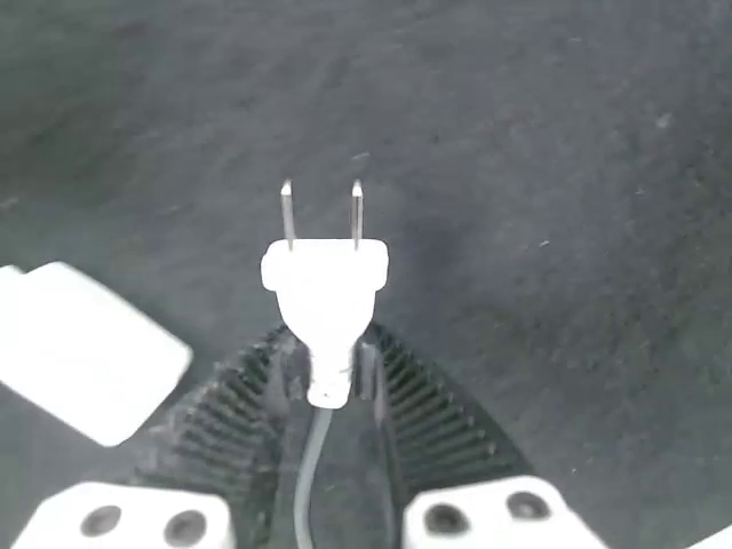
Input: Pick the farther one: the spot at pixel [399, 429] or the spot at pixel [313, 491].
Output: The spot at pixel [313, 491].
Input: what is distance between the spot at pixel [289, 69] and the spot at pixel [38, 470]
Use cm. Roughly is fine.
Output: 15 cm.
Input: Please report the distance between the lens and the spot at pixel [244, 410]. Use cm. Roughly is fine.
Output: 9 cm.
Input: How much deeper does the spot at pixel [71, 456] sit in the image than the spot at pixel [289, 69]? Use cm. Roughly is fine.
Output: 4 cm.
Input: Tell me the distance from the viewpoint to the spot at pixel [484, 80]. Use cm. Roughly is fine.
Output: 13 cm.
